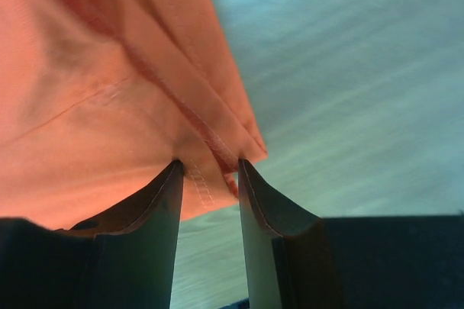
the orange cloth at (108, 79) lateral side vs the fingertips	Left
